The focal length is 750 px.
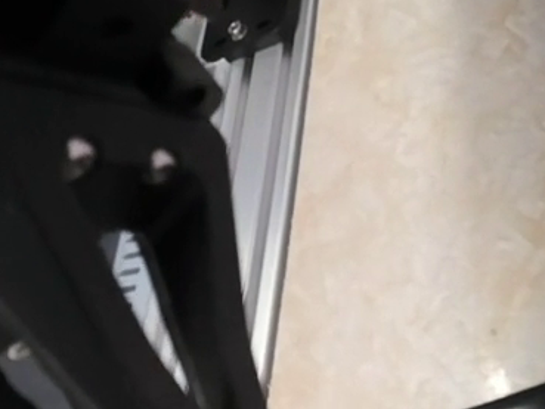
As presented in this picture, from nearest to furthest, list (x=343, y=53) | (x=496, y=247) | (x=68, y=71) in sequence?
(x=68, y=71) < (x=496, y=247) < (x=343, y=53)

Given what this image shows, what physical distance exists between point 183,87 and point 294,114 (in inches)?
10.71

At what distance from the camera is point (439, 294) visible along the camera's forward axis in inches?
12.13

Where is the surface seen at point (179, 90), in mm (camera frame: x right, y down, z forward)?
(-17, -21, 140)

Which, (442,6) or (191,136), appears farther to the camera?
(442,6)

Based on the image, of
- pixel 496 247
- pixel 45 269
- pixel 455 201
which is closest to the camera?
pixel 45 269

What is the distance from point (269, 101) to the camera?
0.426 m

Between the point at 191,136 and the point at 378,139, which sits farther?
the point at 378,139

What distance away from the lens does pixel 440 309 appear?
30.5 cm

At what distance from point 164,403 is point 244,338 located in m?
0.028

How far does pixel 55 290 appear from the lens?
9.8cm

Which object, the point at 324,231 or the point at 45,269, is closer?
the point at 45,269

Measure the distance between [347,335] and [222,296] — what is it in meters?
0.207

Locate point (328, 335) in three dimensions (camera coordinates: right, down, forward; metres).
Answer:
(0.025, 0.058, 0.334)

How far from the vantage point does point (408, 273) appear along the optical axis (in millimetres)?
322

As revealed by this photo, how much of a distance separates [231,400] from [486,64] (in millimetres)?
264

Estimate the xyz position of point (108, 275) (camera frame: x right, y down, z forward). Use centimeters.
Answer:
(-2.3, 1.0, 10.4)

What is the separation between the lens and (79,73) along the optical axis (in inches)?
4.83

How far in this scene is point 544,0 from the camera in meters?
0.335

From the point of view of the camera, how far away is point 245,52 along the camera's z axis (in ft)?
1.488

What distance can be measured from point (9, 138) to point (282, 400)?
25.9 centimetres

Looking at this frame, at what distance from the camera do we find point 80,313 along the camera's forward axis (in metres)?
0.099

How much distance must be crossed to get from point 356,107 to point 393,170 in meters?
0.049
